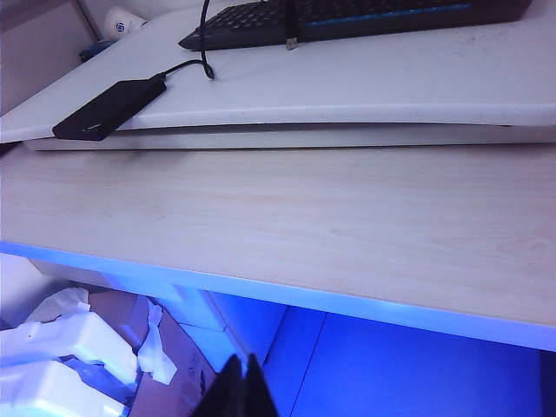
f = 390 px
my fingertips and the portable hard drive near column 111, row 108, less than 90 cm apart? Answer yes or no. Yes.
How far ahead along the tool axis is the raised white platform near column 364, row 86 from the TCP? 29.5 cm.
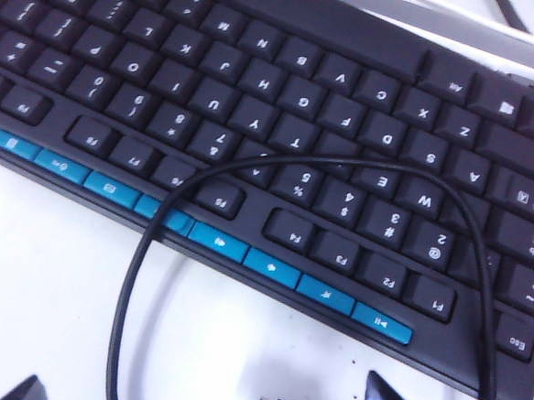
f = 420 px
my fingertips and the keyboard near column 222, row 101, less than 5.1 cm apart? Answer yes or no. No.
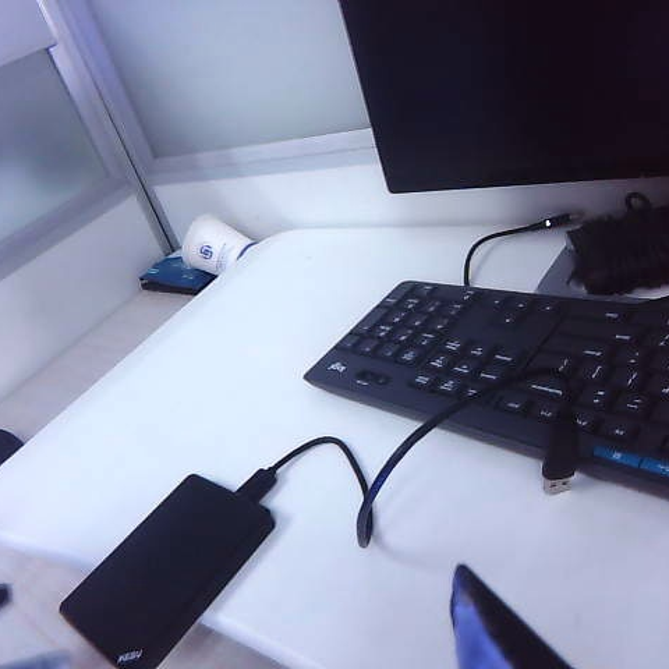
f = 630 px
my fingertips and the keyboard near column 538, row 361, less than 55 cm apart? Answer yes or no. Yes.
